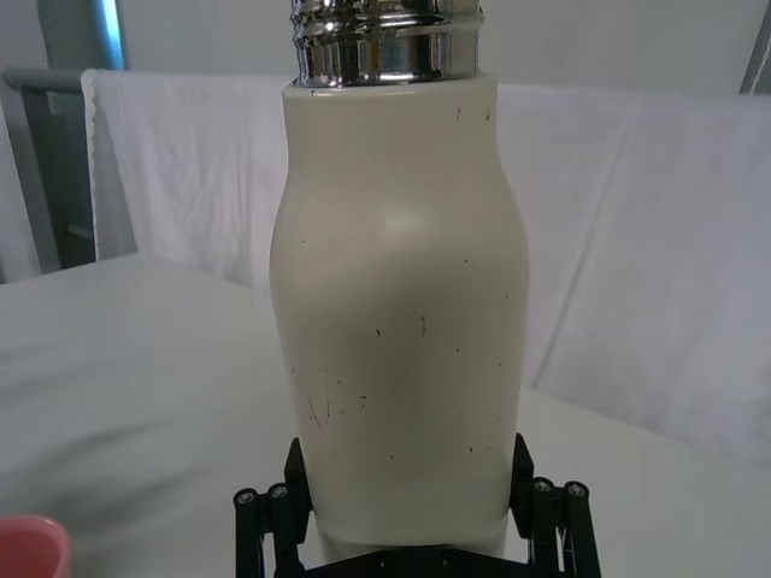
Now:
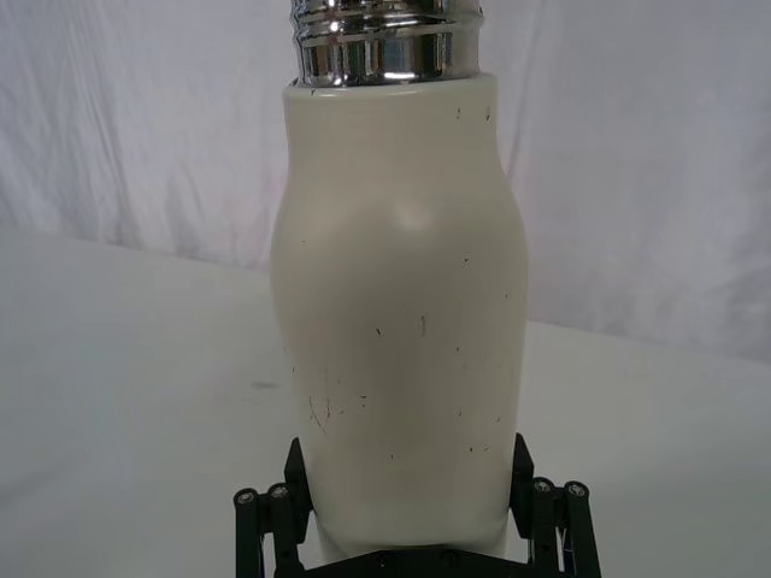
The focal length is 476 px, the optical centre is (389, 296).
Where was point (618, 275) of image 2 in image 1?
[660, 376]
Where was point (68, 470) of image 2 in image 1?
[221, 466]
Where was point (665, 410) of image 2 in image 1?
[684, 499]
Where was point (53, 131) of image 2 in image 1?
[200, 184]
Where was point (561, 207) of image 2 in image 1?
[616, 313]
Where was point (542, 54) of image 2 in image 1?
[614, 194]
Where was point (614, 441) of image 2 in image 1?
[637, 517]
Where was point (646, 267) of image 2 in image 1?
[685, 374]
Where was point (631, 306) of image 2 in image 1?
[669, 404]
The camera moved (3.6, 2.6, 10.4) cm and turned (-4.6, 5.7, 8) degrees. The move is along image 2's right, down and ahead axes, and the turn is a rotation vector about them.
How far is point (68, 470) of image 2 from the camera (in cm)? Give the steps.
In image 1: (221, 466)
Lens distortion: small
With the camera's turn undone = (221, 466) rotated by (4.6, -5.7, -8) degrees = (195, 455)
Shift in x = 195 - 68 = 127 px
Pixels from centre = 195 - 389 = -194 px
Depth = (focal length * move right - pixels from centre * move ahead) / shift = (476 * 3.6 - (-194) * 10.4) / 127 = (1713.6 - (-2017.6)) / 127 = 3731.2 / 127 = 29.4 cm
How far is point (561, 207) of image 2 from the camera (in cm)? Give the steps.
In image 1: (616, 313)
Lens distortion: small
With the camera's turn undone = (616, 313) rotated by (4.6, -5.7, -8) degrees = (559, 248)
Shift in y = 248 - 207 = 41 px
Pixels from centre = 248 - 296 = -48 px
Depth = (focal length * move down - pixels from centre * move ahead) / shift = (476 * 2.6 - (-48) * 10.4) / 41 = (1237.6 - (-499.2)) / 41 = 1736.8 / 41 = 42.4 cm
